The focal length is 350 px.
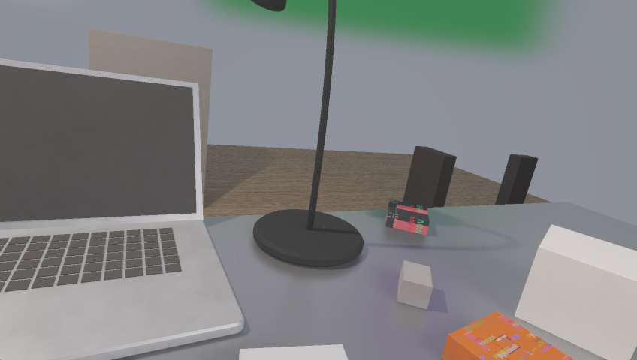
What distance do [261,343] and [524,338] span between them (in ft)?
0.813

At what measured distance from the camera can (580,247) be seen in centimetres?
40.2

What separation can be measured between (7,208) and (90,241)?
4.26 inches

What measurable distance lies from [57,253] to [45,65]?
25.8 centimetres

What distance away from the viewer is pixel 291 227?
0.521 meters

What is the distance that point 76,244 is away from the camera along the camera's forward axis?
40.1 centimetres

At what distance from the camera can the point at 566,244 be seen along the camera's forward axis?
0.405 meters

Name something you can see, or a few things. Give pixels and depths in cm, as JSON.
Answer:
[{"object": "box", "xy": [407, 217], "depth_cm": 61.4}, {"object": "block", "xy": [415, 285], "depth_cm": 39.6}]

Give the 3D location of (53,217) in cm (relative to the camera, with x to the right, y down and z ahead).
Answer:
(-32.9, 4.7, 43.4)

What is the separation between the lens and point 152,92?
51.7 cm

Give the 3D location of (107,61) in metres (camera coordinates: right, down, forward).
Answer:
(-1.247, -0.700, 2.065)

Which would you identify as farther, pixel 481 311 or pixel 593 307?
pixel 481 311

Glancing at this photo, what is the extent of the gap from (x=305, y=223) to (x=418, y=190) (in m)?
1.942

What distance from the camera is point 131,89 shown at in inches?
19.86

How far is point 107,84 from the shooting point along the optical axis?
0.491 meters

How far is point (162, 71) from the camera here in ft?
7.230

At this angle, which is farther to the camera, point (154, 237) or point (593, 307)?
point (154, 237)

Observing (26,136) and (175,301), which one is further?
(26,136)
